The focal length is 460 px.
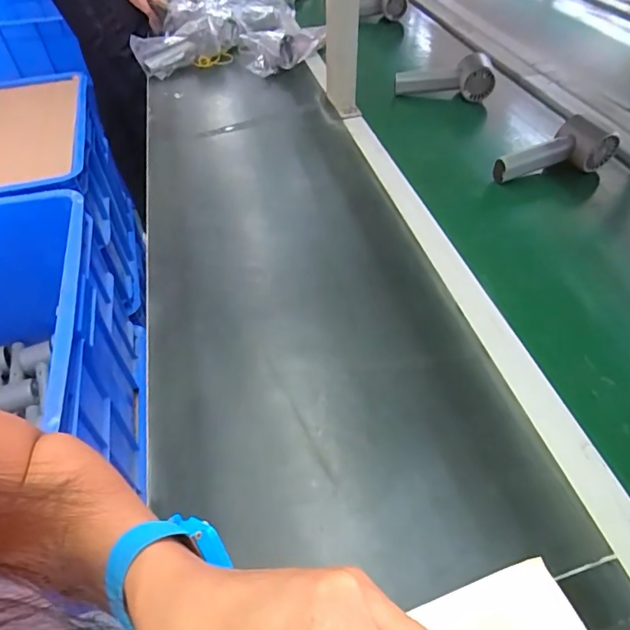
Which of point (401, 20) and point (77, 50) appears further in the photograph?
point (77, 50)

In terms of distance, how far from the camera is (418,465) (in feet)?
1.17

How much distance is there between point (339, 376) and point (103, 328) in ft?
1.61

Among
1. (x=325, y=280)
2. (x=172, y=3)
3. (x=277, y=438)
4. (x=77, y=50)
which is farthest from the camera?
(x=77, y=50)

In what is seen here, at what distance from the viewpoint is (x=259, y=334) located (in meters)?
0.46

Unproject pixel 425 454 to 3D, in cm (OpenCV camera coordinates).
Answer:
(8.7, 11.0, 35.9)

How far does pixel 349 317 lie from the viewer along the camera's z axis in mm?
454

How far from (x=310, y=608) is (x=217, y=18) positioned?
1035 millimetres

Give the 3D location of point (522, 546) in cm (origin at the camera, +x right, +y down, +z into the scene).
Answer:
(14.1, 15.7, 31.0)

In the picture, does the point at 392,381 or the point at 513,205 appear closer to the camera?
the point at 392,381

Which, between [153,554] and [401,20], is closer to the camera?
[153,554]

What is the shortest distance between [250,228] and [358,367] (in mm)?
265

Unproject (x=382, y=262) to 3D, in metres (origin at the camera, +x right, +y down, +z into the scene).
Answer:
(0.073, -0.057, 0.491)

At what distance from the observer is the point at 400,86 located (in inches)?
30.86

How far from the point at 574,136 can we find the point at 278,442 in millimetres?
558

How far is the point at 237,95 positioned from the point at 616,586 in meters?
0.90

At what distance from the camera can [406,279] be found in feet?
1.55

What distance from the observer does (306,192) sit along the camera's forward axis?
2.054 ft

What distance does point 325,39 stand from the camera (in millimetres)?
921

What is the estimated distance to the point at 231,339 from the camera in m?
0.46

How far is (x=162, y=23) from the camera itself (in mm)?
1037

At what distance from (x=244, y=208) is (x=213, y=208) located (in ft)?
0.14

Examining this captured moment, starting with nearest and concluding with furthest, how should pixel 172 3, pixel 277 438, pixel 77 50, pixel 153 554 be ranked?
1. pixel 153 554
2. pixel 277 438
3. pixel 172 3
4. pixel 77 50
